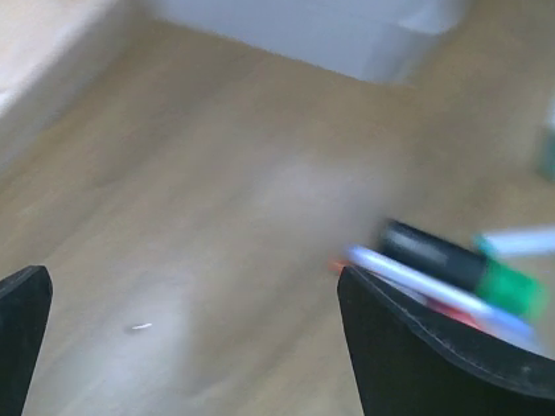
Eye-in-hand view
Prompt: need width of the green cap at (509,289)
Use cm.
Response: 2.4

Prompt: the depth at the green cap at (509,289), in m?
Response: 0.325

